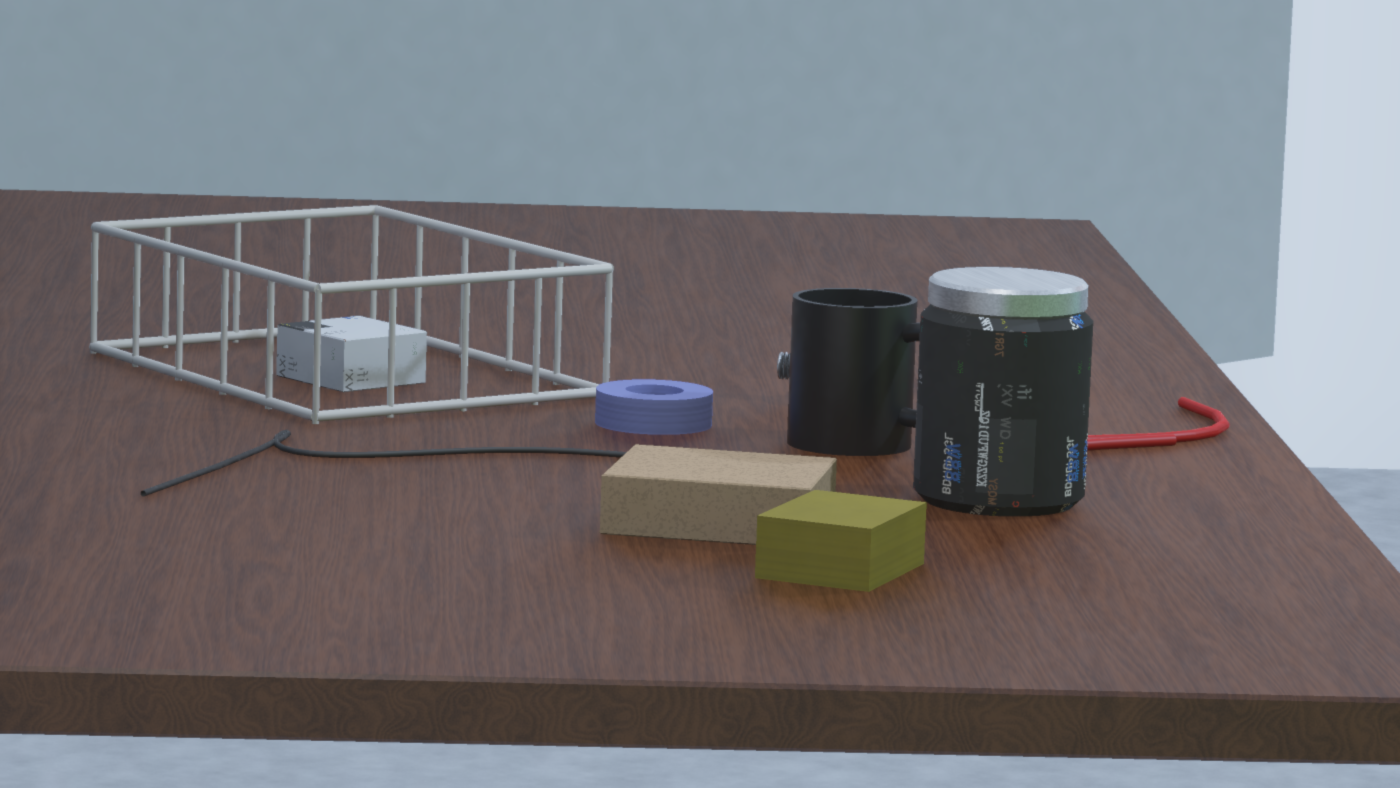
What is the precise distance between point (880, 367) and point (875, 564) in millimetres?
343

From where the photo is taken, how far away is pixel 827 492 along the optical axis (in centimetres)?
252.2

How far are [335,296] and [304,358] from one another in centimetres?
31.5

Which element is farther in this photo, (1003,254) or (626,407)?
(1003,254)

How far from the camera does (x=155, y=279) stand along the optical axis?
3.29 m

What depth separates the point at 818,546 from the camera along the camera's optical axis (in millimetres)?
2450

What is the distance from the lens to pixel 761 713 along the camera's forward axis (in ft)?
7.39

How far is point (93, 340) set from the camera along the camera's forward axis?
301.4cm

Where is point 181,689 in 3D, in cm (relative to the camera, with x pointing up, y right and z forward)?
(-12.6, -22.1, 223.7)

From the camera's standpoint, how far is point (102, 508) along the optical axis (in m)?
2.57

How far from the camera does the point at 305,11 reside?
6.73 m

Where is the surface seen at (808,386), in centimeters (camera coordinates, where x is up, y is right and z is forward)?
(0.4, 5.8, 278.6)

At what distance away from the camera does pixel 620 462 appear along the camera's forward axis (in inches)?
101.59

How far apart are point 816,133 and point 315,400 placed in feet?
15.28

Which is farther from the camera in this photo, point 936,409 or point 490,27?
point 490,27

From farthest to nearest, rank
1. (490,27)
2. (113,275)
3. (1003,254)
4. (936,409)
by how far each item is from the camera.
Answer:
1. (490,27)
2. (1003,254)
3. (113,275)
4. (936,409)

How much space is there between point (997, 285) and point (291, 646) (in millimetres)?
500
